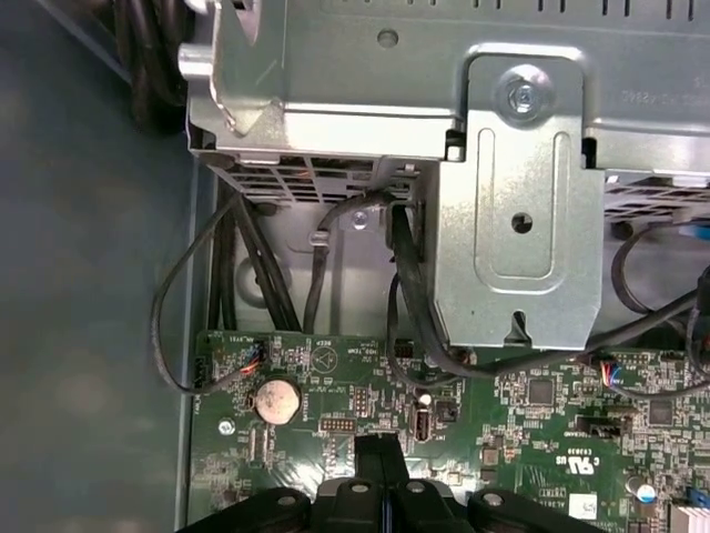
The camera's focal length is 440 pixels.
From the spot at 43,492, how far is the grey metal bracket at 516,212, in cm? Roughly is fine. ~14cm.
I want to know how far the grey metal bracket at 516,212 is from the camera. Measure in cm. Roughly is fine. ~13cm.
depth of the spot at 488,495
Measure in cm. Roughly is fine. ~10cm.
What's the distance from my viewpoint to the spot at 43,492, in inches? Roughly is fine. ~4in.
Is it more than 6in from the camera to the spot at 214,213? Yes.
